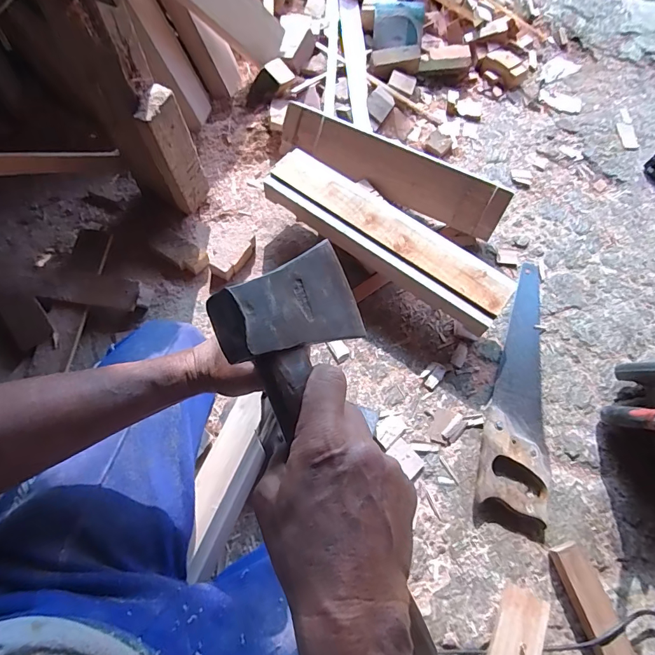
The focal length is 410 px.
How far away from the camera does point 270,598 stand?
42.7 centimetres

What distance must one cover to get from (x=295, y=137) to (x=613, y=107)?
90.6cm

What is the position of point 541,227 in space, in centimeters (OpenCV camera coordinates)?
(49.5, -23.0, 95.2)

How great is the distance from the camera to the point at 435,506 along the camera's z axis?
68.3 centimetres

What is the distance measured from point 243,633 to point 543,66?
5.047 ft

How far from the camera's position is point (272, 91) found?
1023 millimetres

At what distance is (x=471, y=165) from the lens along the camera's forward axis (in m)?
1.033

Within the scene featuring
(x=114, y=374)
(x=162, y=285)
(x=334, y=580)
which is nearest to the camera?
(x=334, y=580)

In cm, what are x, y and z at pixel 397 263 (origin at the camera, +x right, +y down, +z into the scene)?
(13.2, -12.0, 77.1)

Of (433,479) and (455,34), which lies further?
(455,34)

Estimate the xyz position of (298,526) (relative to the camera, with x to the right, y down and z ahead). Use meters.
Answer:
(-0.015, 0.104, 0.216)

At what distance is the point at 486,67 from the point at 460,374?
92.5cm

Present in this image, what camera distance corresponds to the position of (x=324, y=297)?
30.1cm

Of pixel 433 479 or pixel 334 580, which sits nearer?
pixel 334 580

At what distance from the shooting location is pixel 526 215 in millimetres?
968

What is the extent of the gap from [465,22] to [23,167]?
1209 millimetres

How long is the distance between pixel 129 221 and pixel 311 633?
0.899m

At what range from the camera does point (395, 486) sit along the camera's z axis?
237 mm

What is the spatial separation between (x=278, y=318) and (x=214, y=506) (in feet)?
1.175

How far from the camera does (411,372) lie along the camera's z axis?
0.780m

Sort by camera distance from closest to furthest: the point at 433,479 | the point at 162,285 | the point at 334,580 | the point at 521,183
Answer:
1. the point at 334,580
2. the point at 433,479
3. the point at 162,285
4. the point at 521,183

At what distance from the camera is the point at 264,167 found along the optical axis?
98.2 cm

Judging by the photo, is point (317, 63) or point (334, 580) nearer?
point (334, 580)
